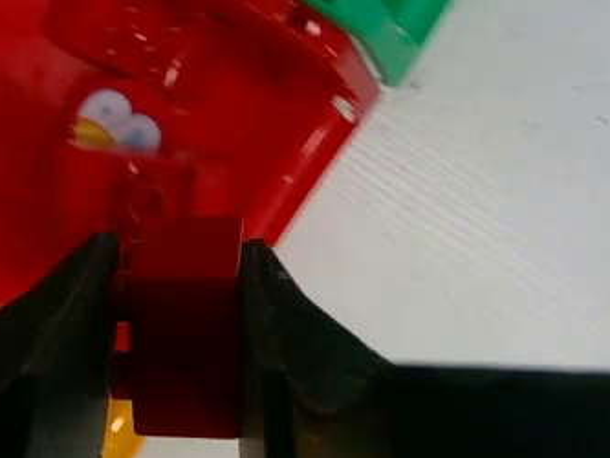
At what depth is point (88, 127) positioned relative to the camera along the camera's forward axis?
0.232 meters

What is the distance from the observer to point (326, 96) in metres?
0.247

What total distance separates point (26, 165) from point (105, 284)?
0.522ft

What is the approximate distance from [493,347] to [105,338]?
27.1 cm

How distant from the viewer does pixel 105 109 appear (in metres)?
0.232

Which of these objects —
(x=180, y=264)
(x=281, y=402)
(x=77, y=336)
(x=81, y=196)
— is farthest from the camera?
(x=81, y=196)

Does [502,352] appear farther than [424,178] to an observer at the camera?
Yes

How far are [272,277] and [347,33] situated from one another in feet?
0.368

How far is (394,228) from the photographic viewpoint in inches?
12.69

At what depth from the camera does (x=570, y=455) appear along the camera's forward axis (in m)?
0.035

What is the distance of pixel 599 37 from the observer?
32.4 centimetres

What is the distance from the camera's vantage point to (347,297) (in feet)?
1.071

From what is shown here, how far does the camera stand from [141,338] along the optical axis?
12.3 cm

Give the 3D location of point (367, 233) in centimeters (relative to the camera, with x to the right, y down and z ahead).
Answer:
(2.6, 0.1, 31.9)

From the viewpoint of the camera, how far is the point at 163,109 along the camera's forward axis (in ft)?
0.845

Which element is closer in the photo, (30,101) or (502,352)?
(30,101)

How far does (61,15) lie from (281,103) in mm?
86

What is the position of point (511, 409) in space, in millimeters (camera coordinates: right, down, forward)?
(9, 8, 36)

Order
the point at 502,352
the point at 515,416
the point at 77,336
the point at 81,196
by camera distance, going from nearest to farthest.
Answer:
the point at 515,416 → the point at 77,336 → the point at 81,196 → the point at 502,352

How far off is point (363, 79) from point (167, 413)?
5.65 inches

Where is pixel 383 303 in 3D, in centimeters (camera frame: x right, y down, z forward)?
(3.4, 3.3, 33.3)

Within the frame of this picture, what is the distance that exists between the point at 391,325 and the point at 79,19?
192mm
